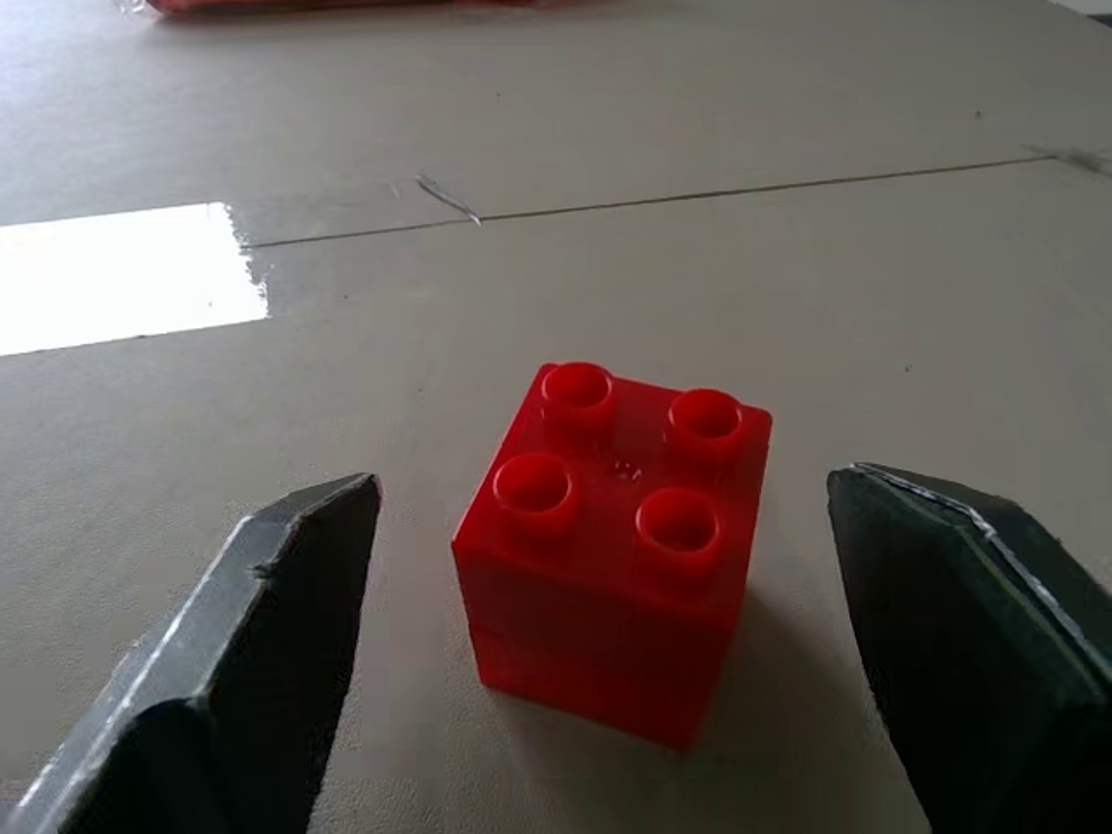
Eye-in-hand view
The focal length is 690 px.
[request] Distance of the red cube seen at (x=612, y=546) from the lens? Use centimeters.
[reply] It's roughly 8.2 cm from the lens.
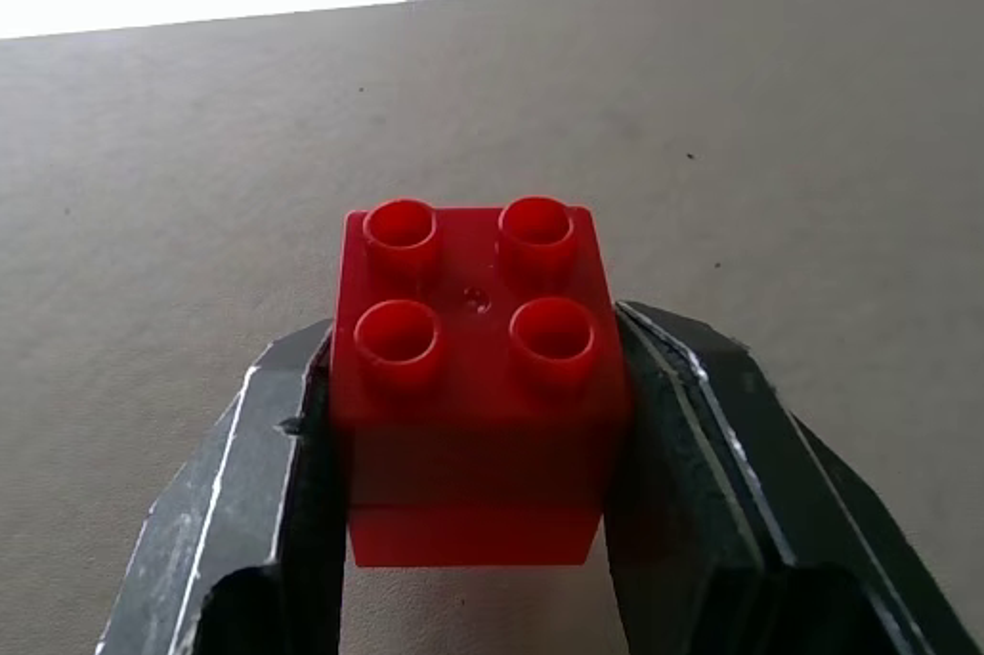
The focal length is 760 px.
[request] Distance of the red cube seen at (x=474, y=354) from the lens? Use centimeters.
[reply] It's roughly 7.7 cm from the lens.
